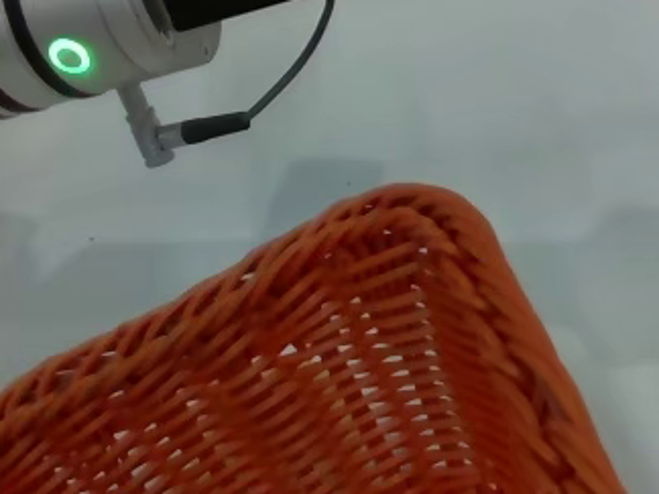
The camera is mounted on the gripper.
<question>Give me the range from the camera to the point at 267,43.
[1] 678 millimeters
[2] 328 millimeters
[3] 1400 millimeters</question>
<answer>[1]</answer>
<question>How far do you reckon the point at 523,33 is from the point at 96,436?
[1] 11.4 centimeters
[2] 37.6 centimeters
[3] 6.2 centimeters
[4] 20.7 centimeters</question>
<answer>[2]</answer>
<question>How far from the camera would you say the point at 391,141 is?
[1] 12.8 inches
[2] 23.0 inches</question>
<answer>[2]</answer>
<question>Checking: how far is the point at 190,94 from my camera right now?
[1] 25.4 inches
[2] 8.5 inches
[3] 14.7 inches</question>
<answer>[1]</answer>
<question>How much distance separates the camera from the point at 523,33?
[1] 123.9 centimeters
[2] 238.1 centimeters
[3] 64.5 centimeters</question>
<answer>[3]</answer>
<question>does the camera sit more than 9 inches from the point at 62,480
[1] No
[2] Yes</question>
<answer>[2]</answer>
